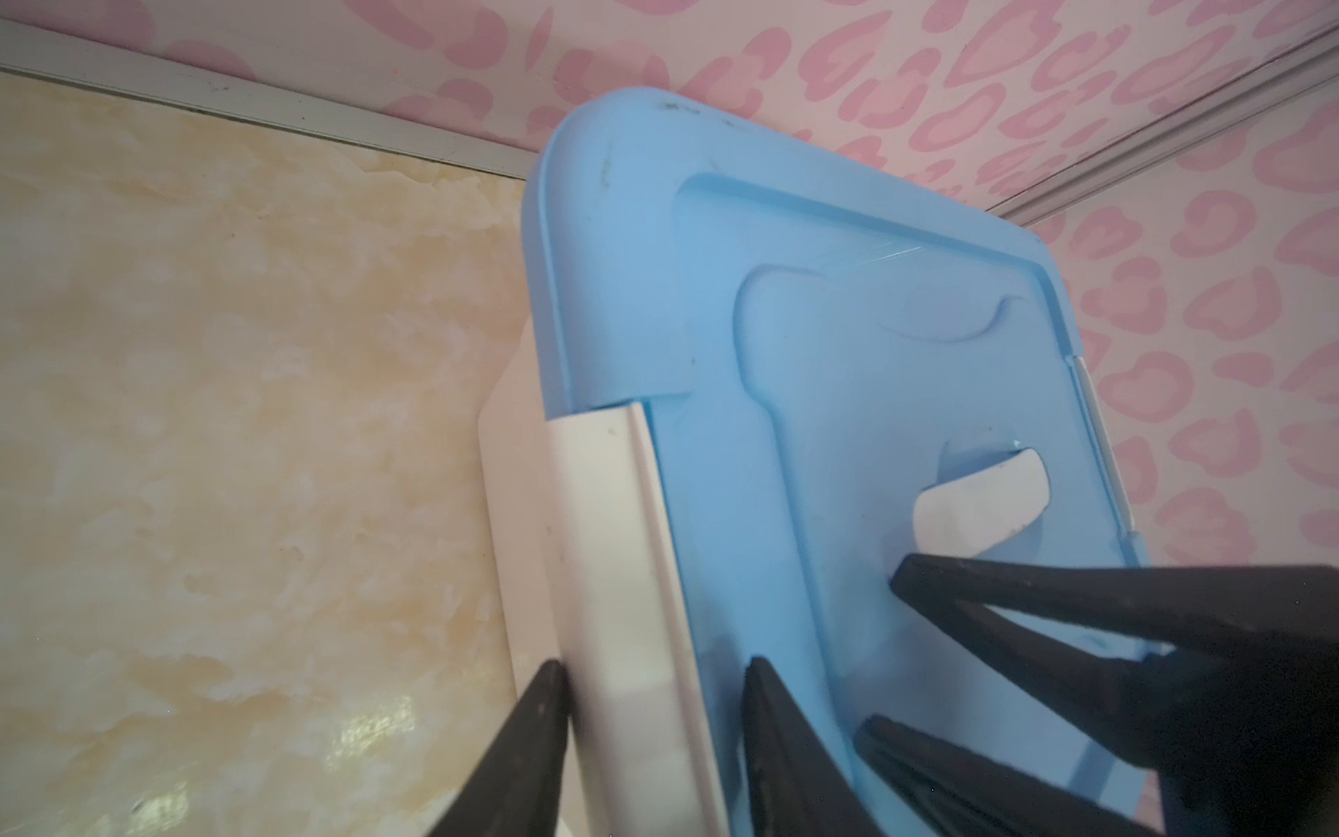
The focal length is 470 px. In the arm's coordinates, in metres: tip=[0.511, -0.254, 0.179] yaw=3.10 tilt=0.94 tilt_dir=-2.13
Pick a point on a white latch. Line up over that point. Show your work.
White latch: pixel (616, 552)
Spot straight below the gripper: (647, 688)
Error right in the picture ~ -0.016 m
Error up in the picture ~ 0.023 m
Picture right, in the arm's axes = (cos(yaw), sin(yaw)) = (cos(3.10), sin(3.10)) = (-0.999, 0.042)
Picture up, in the arm's axes = (-sin(yaw), cos(yaw)) = (-0.042, -0.999)
Move = error right * picture right + error up * picture up = -0.016 * (-0.999, 0.042) + 0.023 * (-0.042, -0.999) = (0.015, -0.024) m
Goal = tip + move = (0.511, -0.254) + (0.015, -0.024) = (0.526, -0.278) m
Distance to move = sqrt(0.015**2 + (-0.024)**2) = 0.028 m
Lined up before moving (within 0.02 m)? 0.028 >= 0.02, so no
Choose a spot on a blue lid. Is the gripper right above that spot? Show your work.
Blue lid: pixel (834, 405)
Spot straight below the gripper: (647, 688)
Error right in the picture ~ 0.054 m
Error up in the picture ~ 0.062 m
Picture right, in the arm's axes = (cos(yaw), sin(yaw)) = (cos(3.10), sin(3.10)) = (-0.999, 0.042)
Picture up, in the arm's axes = (-sin(yaw), cos(yaw)) = (-0.042, -0.999)
Move = error right * picture right + error up * picture up = 0.054 * (-0.999, 0.042) + 0.062 * (-0.042, -0.999) = (-0.057, -0.060) m
Goal = tip + move = (0.511, -0.254) + (-0.057, -0.060) = (0.454, -0.314) m
Distance to move = sqrt((-0.057)**2 + (-0.060)**2) = 0.083 m
Lined up (within 0.02 m)? 0.083 >= 0.02, so no
